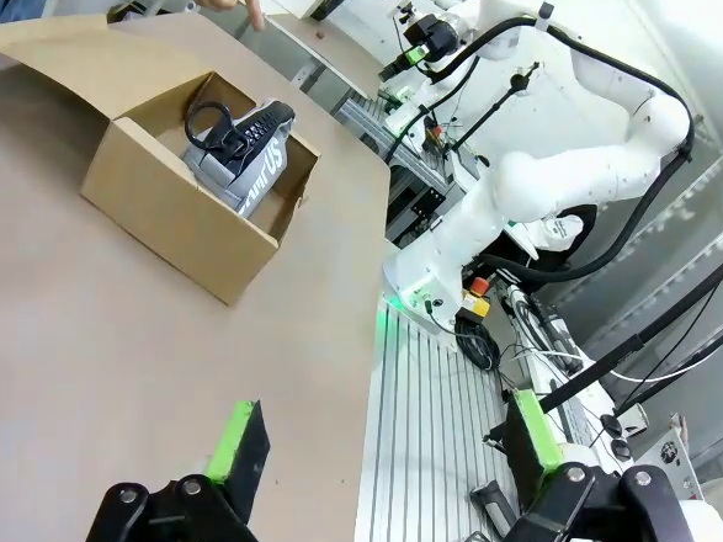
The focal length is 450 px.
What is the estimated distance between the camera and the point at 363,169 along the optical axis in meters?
0.885

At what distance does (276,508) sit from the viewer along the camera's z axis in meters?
0.306

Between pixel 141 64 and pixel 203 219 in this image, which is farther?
pixel 141 64

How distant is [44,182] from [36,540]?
299 mm

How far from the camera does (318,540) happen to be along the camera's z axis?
0.310 metres

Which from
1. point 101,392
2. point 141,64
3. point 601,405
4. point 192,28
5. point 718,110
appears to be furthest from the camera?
point 718,110

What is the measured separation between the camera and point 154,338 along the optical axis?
32.8 centimetres

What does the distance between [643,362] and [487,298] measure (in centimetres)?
233.3

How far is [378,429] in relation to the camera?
0.659 metres

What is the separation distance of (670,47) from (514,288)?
293.3 cm

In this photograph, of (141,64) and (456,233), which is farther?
(456,233)

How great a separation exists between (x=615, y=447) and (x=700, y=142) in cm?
344.9

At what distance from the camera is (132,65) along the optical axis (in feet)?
1.275

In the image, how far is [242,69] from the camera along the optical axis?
31.22 inches

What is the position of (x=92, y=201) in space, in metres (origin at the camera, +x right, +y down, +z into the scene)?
(-0.245, -0.064, 0.355)

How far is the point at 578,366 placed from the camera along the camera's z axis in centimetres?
114.8

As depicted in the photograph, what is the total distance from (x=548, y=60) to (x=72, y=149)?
3.443 meters

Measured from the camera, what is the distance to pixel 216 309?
39.5 centimetres

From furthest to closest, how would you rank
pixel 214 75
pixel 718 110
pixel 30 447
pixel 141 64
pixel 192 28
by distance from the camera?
pixel 718 110
pixel 192 28
pixel 214 75
pixel 141 64
pixel 30 447

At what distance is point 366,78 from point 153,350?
1.958 metres

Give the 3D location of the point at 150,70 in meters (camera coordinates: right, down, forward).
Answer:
(-0.223, -0.213, 0.405)

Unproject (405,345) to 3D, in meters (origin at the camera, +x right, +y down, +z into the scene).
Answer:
(0.086, 0.144, 0.853)

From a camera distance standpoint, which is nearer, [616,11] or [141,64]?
[141,64]
